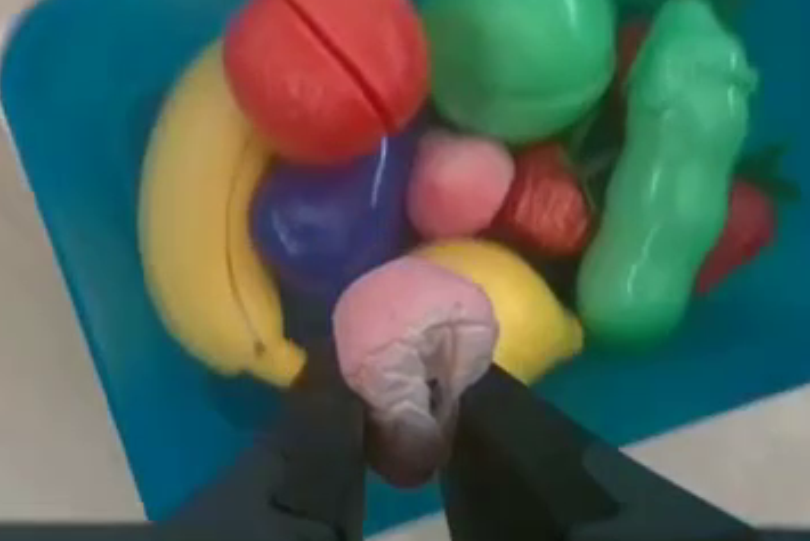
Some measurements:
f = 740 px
Prompt: When shrinking the frame from the right edge only, which survives the crop longest, the red strawberry at (541, 220) or the yellow banana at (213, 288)?
Response: the yellow banana

Prompt: Where would you grab the yellow banana, its right or left side, to pull it in toward the middle of the image?
Response: right

